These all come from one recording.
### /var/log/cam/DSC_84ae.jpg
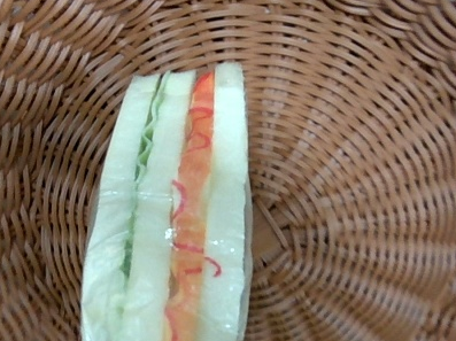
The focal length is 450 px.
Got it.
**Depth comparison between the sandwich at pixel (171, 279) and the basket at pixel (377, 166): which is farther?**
I think the basket.

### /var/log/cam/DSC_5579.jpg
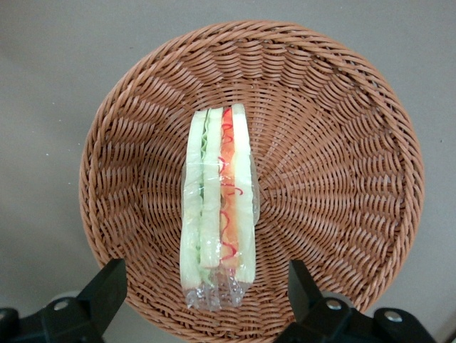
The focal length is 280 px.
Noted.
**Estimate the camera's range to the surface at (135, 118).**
Close to 24.2cm.

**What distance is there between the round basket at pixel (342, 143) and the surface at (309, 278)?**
17.6cm

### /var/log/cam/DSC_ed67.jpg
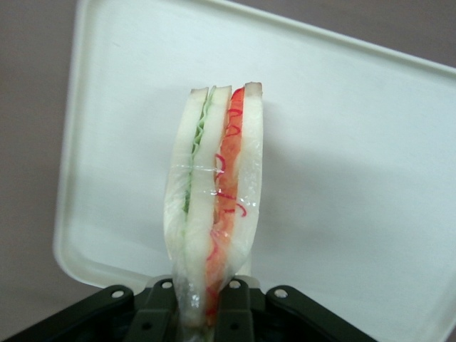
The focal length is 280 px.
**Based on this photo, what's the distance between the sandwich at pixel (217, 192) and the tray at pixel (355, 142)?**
I'd say 14.6cm.

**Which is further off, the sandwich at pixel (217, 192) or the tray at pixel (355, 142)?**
The tray is more distant.

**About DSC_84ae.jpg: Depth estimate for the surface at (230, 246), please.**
Roughly 13.8cm from the viewpoint.

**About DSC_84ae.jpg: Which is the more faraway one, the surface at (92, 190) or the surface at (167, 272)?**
The surface at (92, 190) is the farther one.

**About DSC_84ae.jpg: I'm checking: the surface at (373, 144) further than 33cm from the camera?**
no

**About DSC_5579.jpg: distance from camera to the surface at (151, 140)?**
Depth: 26.9cm.

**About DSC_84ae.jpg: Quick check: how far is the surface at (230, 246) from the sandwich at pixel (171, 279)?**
Approximately 2.1cm.

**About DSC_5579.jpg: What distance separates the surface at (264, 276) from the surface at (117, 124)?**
About 20.7cm, straight-line.

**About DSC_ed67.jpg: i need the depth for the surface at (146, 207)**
That's 25.2cm.

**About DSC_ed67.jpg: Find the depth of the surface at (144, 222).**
Looks like 25.6cm.

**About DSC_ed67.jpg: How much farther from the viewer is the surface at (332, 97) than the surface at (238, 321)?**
Depth difference is 12.8cm.

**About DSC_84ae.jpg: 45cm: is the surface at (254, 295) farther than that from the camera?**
no

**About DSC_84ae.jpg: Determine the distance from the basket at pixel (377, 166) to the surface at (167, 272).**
approx 12.3cm

